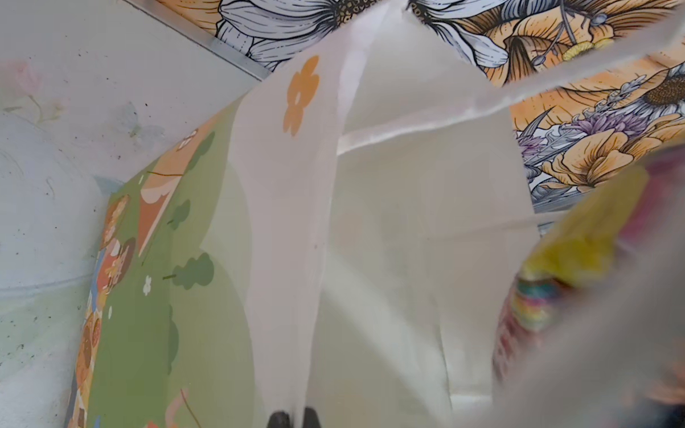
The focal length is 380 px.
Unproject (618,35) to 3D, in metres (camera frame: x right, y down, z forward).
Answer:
(0.305, -0.187, 0.475)

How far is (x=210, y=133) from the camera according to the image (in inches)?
6.51

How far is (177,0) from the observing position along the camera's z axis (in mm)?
418

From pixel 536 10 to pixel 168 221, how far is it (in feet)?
1.463

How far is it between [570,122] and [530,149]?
0.069 m

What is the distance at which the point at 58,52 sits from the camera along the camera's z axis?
0.308m

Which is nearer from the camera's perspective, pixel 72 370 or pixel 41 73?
pixel 72 370

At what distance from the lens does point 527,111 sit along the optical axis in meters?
0.583

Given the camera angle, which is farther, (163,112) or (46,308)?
(163,112)

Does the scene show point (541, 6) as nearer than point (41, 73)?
No

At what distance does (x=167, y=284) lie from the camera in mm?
153

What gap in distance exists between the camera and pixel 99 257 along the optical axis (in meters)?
0.269

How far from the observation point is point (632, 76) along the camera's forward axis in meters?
0.530

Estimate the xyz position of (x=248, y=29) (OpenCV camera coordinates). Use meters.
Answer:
(-0.115, -0.207, 0.451)

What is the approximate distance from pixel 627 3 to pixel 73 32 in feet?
1.816

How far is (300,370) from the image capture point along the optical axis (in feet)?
0.291

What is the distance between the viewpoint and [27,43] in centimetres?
29.3

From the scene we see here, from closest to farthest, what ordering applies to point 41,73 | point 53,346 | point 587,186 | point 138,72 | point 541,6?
1. point 53,346
2. point 41,73
3. point 138,72
4. point 541,6
5. point 587,186

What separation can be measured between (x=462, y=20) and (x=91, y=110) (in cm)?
39.6

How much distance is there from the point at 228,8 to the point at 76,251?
30.0 cm

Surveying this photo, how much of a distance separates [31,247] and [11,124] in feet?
0.306

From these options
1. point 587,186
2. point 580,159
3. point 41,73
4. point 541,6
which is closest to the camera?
point 41,73

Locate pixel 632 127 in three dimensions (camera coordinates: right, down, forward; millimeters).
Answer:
(416, -117, 619)
